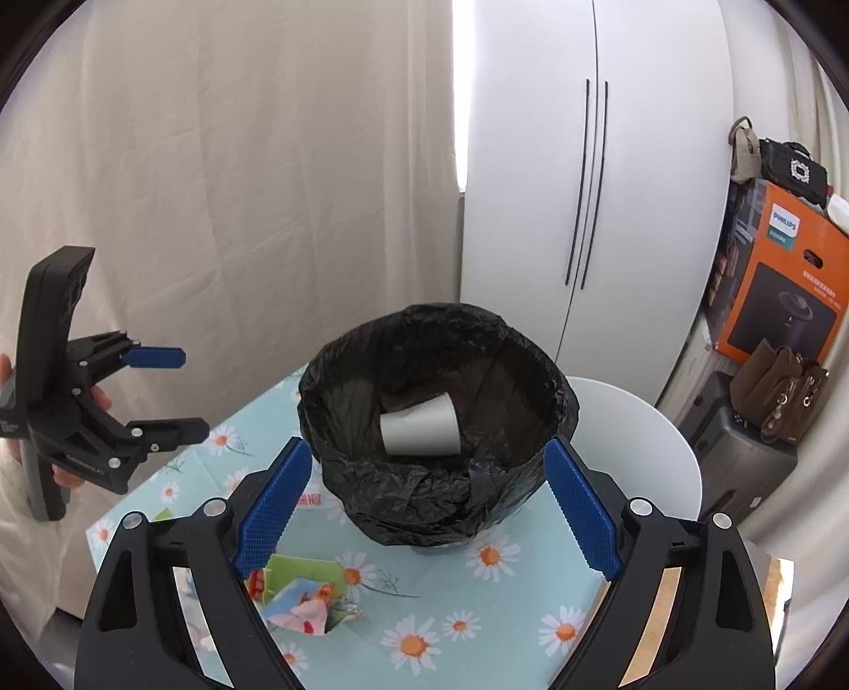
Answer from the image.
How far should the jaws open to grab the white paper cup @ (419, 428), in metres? 0.09 metres.
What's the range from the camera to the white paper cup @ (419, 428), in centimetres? 38 centimetres.
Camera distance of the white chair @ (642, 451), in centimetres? 38 centimetres.
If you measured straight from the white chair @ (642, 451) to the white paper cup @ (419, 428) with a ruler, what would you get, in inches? 13 inches.
